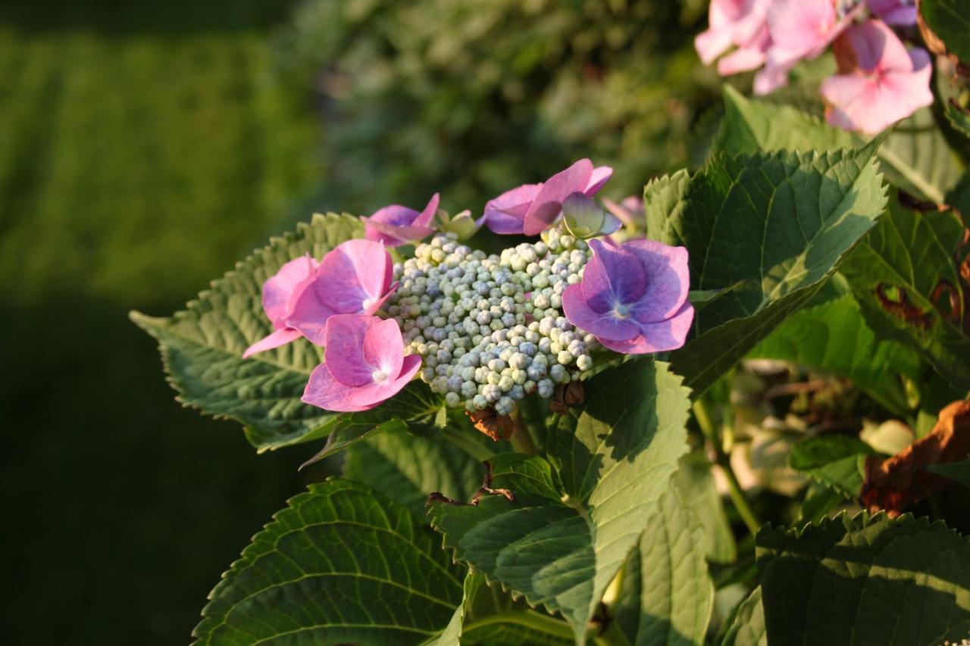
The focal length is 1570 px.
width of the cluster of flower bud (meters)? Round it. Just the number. 0.06
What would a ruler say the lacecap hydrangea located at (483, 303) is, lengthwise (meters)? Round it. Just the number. 0.12
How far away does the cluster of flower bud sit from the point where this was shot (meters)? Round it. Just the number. 0.43
